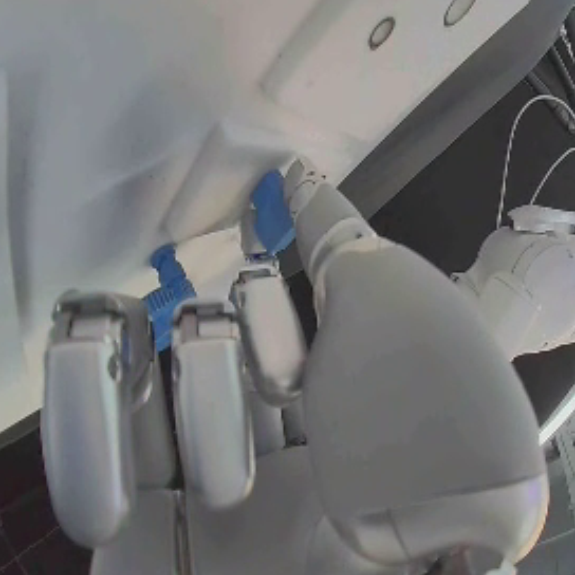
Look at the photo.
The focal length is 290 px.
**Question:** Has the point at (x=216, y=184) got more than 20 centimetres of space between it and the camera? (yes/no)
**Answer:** No

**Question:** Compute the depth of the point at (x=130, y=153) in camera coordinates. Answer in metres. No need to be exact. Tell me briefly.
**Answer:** The point at (x=130, y=153) appears at a camera distance of 0.08 metres.

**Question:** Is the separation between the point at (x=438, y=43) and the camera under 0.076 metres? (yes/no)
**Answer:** No

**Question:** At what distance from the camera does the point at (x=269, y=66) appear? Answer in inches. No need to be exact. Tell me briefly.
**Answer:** The camera is separated from the point at (x=269, y=66) by 3 inches.

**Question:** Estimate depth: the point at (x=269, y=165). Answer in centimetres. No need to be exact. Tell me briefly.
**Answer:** Seen from the camera, the point at (x=269, y=165) lies at a depth of 14 centimetres.

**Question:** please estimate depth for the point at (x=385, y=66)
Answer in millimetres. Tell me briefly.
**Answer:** The point at (x=385, y=66) appears at a camera distance of 113 millimetres.

